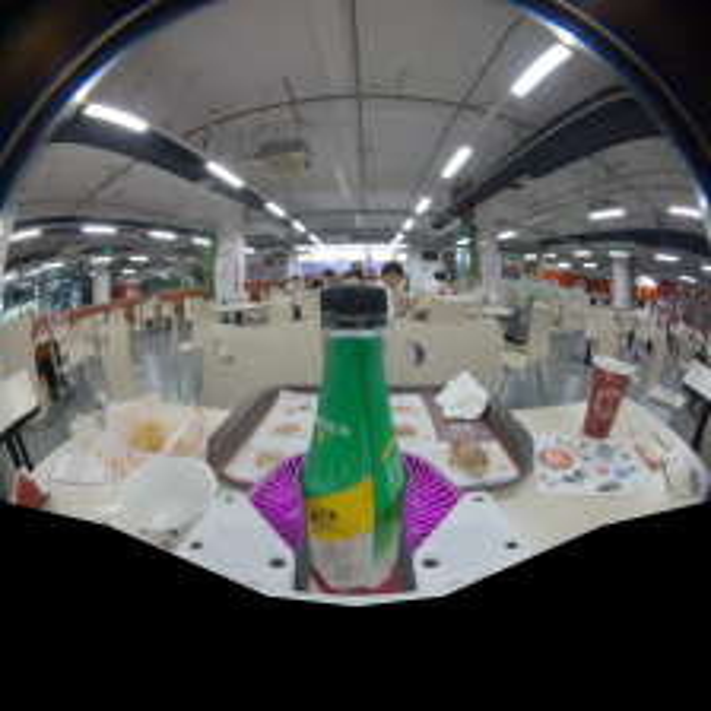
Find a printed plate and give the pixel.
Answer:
(591, 468)

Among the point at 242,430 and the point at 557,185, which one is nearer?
the point at 242,430

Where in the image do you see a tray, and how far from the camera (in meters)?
[445, 414], 0.419 meters

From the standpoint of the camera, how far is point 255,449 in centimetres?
34.4

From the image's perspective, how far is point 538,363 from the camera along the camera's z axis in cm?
163.3

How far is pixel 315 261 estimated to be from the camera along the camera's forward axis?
6.869 m

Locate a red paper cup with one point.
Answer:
(607, 395)

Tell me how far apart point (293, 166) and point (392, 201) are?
3451 mm

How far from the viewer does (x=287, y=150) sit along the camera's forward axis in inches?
120.89

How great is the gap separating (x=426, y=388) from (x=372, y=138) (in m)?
4.579

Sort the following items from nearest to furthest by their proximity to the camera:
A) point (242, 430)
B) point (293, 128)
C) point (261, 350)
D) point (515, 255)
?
point (242, 430) < point (261, 350) < point (293, 128) < point (515, 255)

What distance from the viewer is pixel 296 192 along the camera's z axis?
5.468 metres

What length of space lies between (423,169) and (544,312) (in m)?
4.405

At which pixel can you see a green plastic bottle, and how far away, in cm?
(353, 445), 9.4 cm

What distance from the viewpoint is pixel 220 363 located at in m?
0.667

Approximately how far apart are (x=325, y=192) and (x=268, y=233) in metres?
2.017

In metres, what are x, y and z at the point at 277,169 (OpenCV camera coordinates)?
(-1.250, -2.895, 3.518)

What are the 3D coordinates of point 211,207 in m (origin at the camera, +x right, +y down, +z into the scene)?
(-3.465, -3.462, 5.217)

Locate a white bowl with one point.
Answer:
(163, 493)

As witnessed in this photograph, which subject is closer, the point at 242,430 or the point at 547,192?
the point at 242,430

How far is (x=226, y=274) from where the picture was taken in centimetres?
572.1

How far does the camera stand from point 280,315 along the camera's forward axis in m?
3.082
